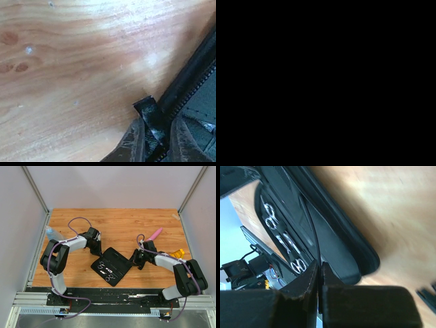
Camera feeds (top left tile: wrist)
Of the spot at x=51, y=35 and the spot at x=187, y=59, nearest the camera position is the spot at x=51, y=35.
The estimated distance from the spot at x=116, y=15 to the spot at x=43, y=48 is 2.7 centimeters.
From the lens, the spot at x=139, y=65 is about 13.4 centimeters away.
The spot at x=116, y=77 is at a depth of 13.4 centimeters.
